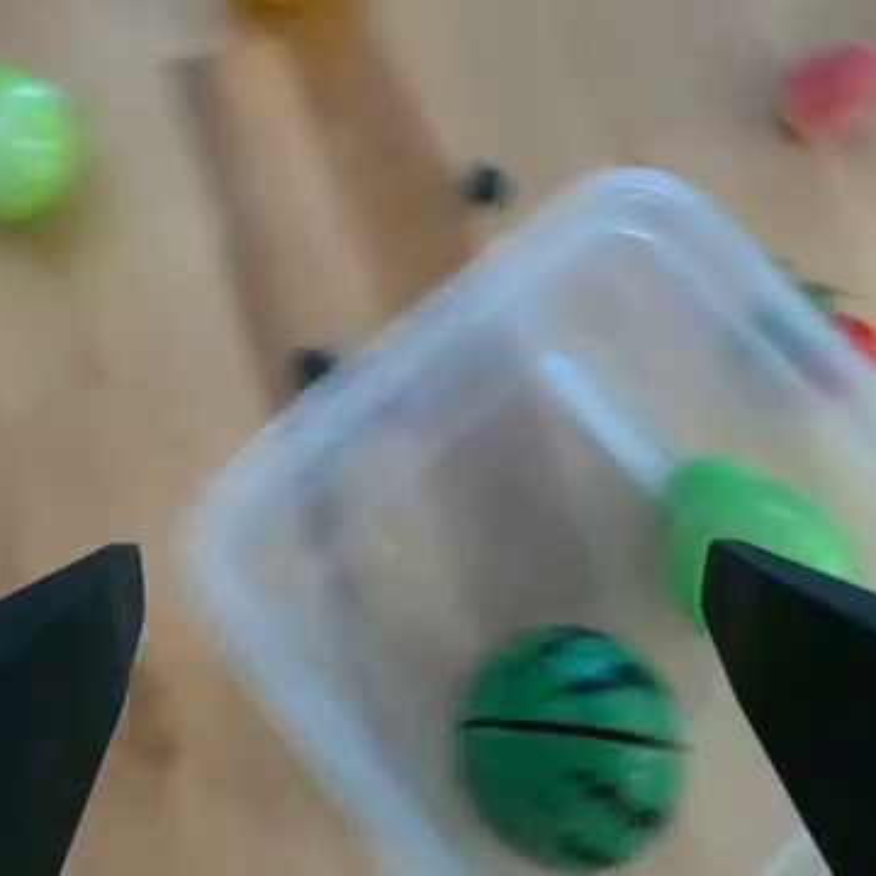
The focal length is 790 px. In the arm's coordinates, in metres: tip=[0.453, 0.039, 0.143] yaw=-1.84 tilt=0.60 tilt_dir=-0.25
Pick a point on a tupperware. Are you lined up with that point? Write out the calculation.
Tupperware: at (368, 509)
Spot straight below the gripper: (392, 610)
Gap right in the picture: about -0.007 m
Gap up in the picture: about 0.032 m
Picture right, in the arm's axes = (cos(yaw), sin(yaw)) = (cos(-1.84), sin(-1.84)) = (-0.266, -0.964)
Picture up, in the arm's axes = (-sin(yaw), cos(yaw)) = (0.964, -0.266)
Move = gap right * picture right + gap up * picture up = -0.007 * (-0.266, -0.964) + 0.032 * (0.964, -0.266) = (0.033, -0.002) m
Goal = tip + move = (0.453, 0.039) + (0.033, -0.002) = (0.486, 0.037) m
Length of the move = sqrt(0.033^2 + (-0.002)^2) = 0.033 m
Lined up (within 0.02 m)? 0.033 >= 0.02, so no
